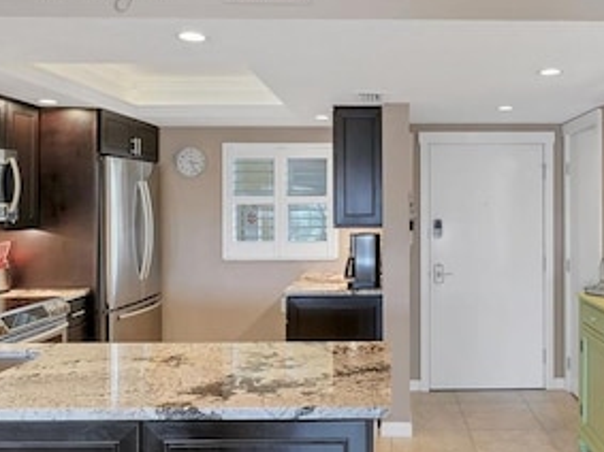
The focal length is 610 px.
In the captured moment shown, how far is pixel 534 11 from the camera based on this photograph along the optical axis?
201cm

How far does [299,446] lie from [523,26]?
1574mm

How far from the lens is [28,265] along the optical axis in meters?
4.47

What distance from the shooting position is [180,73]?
4.51 metres

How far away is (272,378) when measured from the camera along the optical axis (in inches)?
77.6

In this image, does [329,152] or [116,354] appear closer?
[116,354]

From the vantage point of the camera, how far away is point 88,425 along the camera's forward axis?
182 cm

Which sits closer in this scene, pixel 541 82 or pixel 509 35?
pixel 509 35

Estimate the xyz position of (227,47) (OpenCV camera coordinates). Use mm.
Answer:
(-279, -721, 2529)

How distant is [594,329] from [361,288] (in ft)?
5.02

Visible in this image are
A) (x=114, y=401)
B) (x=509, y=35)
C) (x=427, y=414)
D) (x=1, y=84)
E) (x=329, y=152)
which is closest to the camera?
(x=114, y=401)

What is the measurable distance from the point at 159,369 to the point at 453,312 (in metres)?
3.10

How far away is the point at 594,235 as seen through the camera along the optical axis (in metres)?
4.09

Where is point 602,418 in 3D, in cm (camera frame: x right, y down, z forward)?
(159, 102, 303)

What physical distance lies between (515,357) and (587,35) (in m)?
3.20

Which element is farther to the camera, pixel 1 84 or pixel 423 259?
pixel 423 259

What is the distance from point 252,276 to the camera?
5.38 m

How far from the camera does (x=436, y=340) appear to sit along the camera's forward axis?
4791mm

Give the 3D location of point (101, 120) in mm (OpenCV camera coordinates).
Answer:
(-1302, -724, 4419)

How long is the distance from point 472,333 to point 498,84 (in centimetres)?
234

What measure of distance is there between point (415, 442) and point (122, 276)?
2322 mm

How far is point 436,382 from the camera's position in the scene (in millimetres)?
4809

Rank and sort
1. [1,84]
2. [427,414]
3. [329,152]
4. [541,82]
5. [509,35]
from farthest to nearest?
[329,152] → [427,414] → [1,84] → [541,82] → [509,35]
